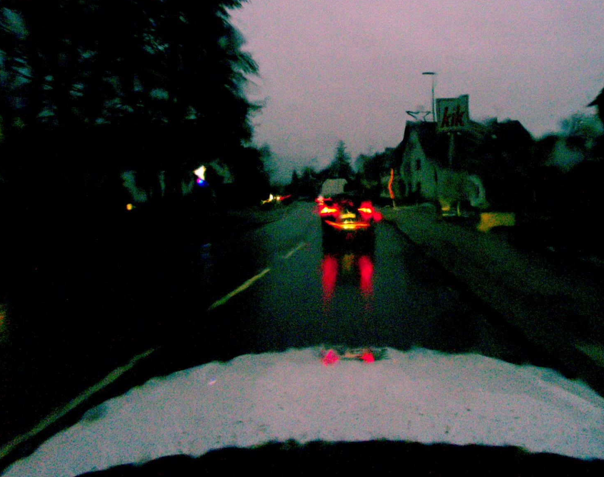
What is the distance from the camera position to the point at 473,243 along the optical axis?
1063 centimetres

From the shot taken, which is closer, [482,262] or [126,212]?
[482,262]

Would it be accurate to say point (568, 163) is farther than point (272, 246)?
Yes

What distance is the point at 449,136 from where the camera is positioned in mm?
20445

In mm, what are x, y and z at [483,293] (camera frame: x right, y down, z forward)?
(2566, 766, 5499)

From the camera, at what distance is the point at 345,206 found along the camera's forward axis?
12930 mm

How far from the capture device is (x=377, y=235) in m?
12.7

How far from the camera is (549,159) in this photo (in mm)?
24127

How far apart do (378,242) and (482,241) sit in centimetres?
315

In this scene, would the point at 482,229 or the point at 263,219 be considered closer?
the point at 482,229

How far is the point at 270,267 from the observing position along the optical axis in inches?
341

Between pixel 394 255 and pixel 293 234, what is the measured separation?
20.7 ft

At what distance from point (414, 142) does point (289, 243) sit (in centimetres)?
4295

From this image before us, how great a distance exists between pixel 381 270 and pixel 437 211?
14.5 m

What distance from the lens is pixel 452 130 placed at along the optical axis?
20297 millimetres

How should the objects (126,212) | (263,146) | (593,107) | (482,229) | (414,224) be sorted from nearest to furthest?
(593,107), (482,229), (414,224), (263,146), (126,212)

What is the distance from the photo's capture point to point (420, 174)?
161ft

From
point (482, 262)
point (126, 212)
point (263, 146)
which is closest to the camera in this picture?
point (482, 262)

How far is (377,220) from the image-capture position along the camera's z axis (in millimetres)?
12746

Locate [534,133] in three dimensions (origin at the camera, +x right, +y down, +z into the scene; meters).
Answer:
(22.36, -9.90, 35.45)

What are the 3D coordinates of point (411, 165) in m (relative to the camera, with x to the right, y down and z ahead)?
(14.88, -9.69, 52.30)

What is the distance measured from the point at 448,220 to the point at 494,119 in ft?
126

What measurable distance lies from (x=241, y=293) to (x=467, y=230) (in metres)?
10.2
